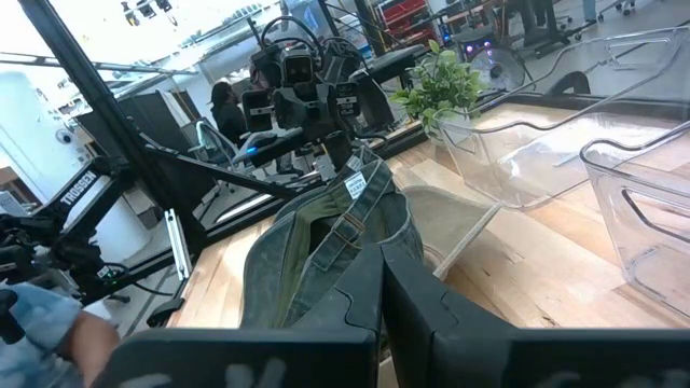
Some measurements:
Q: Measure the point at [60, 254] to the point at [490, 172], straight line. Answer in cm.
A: 81.3
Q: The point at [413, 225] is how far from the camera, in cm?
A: 29.4
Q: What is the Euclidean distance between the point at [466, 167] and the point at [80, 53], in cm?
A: 68.7
